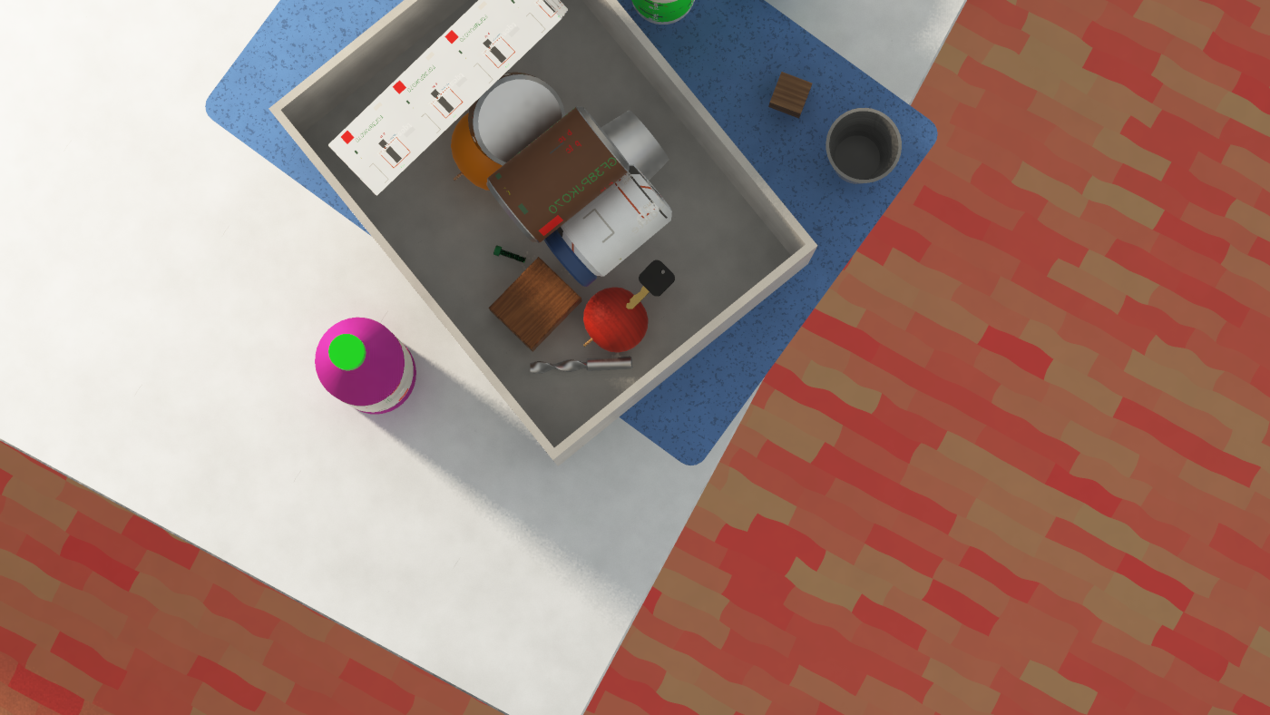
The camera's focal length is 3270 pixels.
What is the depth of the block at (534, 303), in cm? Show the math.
Physical size ~ 6.5 cm
Endpoints: (510, 329), (560, 278)
Size in the image = sqrt((560 - 510)**2 + (329 - 278)**2) = 71 px
Distance = focal length * physical size / size in the image = 3270 * 6.5 / 71 = 299.4 cm
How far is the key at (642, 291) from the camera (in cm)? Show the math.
Physical size ~ 5.1 cm
Endpoints: (627, 307), (666, 268)
Size in the image = sqrt((666 - 627)**2 + (307 - 268)**2) = 55 px
Distance = focal length * physical size / size in the image = 3270 * 5.1 / 55 = 303.2 cm
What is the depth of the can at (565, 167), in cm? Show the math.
Physical size ~ 11.2 cm
Endpoints: (508, 214), (607, 135)
Size in the image = sqrt((607 - 508)**2 + (214 - 135)**2) = 127 px
Distance = focal length * physical size / size in the image = 3270 * 11.2 / 127 = 288.4 cm
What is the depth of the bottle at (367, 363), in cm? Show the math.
Physical size ~ 7.3 cm
Endpoints: (338, 399), (392, 334)
Size in the image = sqrt((392 - 338)**2 + (399 - 334)**2) = 85 px
Distance = focal length * physical size / size in the image = 3270 * 7.3 / 85 = 280.8 cm
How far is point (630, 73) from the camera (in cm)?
305.9
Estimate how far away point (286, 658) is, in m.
3.92
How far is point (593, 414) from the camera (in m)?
3.04
